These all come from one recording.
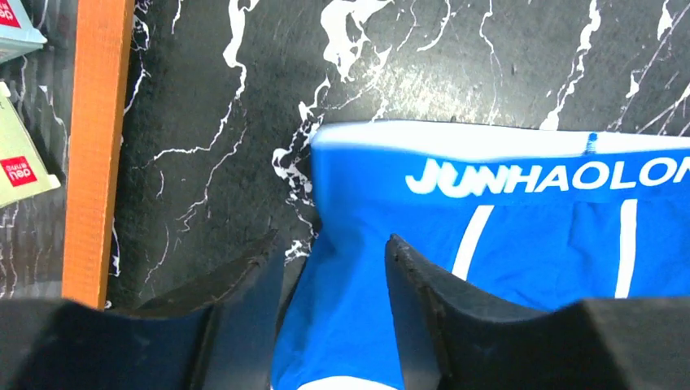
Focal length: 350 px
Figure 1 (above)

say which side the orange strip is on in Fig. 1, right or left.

Left.

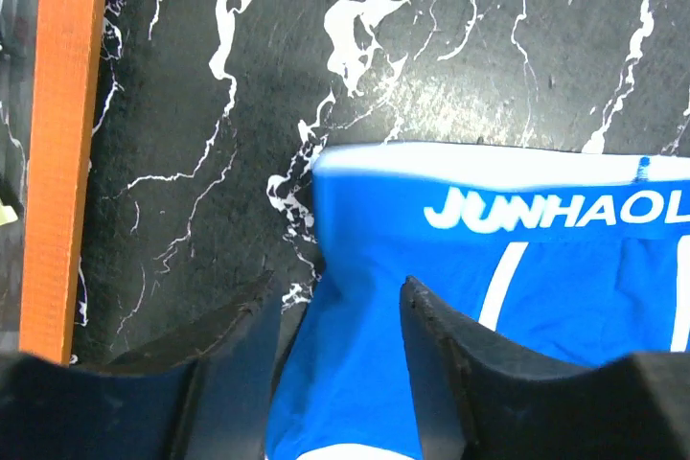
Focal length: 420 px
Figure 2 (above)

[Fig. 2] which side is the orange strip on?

Left.

